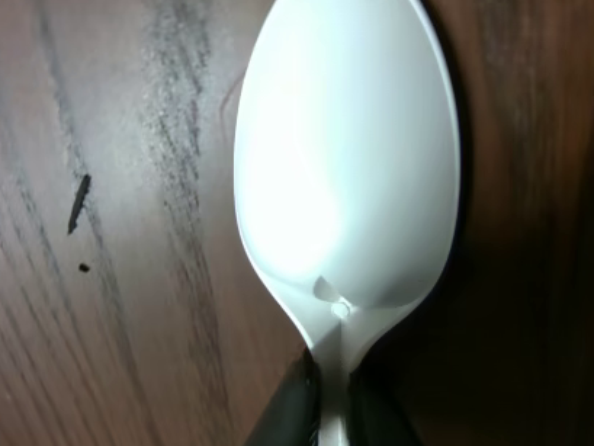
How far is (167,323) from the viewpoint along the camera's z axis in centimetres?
9.9

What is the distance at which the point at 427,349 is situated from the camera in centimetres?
8.9

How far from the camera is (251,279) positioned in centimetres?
9.0

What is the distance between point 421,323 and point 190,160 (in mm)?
51

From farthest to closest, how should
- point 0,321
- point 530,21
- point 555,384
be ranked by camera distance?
point 0,321, point 555,384, point 530,21

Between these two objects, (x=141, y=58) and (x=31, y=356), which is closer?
(x=141, y=58)

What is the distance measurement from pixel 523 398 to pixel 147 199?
0.081m

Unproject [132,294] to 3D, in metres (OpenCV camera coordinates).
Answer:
(-0.033, 0.014, 0.097)

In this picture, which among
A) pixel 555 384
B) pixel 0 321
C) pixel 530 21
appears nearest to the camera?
pixel 530 21

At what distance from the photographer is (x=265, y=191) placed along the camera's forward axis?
78mm

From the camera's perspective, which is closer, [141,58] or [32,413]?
[141,58]

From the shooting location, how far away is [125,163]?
0.086 m

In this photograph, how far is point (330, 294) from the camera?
0.081m

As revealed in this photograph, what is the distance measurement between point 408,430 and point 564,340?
0.127 feet

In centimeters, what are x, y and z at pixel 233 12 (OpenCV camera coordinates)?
(-0.9, -3.2, 7.1)

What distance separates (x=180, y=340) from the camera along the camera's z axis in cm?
10.0

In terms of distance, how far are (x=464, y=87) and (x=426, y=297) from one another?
36 mm

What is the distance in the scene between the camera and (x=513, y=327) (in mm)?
83

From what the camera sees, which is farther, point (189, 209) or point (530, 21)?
point (189, 209)

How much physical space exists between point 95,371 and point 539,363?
9.4 centimetres

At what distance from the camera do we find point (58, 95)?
0.272 feet

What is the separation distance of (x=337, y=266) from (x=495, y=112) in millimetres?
35

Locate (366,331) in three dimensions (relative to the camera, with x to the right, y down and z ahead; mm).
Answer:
(13, 19, 83)
